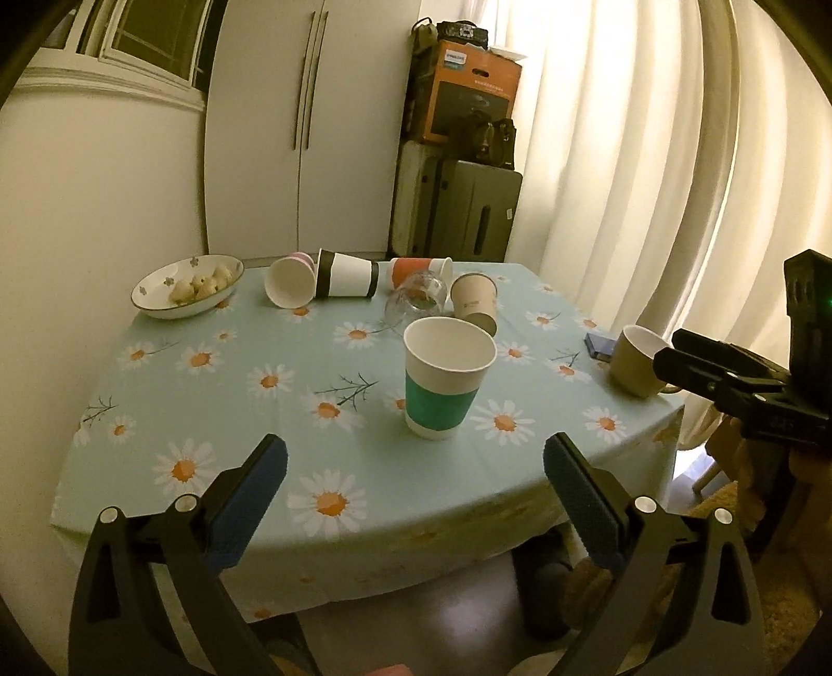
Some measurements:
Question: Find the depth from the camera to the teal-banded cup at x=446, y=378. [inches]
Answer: 9.0 inches.

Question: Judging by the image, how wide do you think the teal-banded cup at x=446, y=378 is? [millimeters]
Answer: 62 millimeters.

